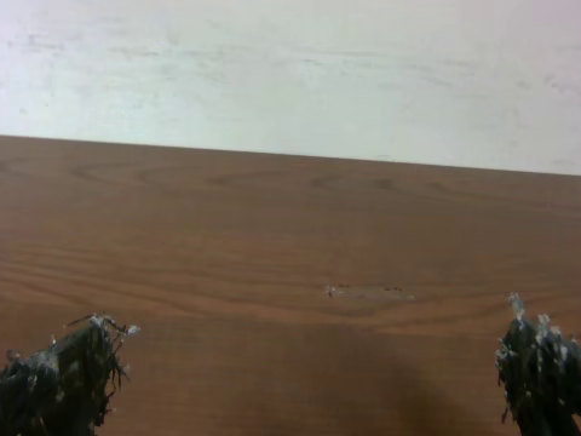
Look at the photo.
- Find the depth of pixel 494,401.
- 26.9 centimeters
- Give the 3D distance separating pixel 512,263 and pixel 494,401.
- 18.2 centimeters
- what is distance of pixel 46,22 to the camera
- 54.8 centimeters
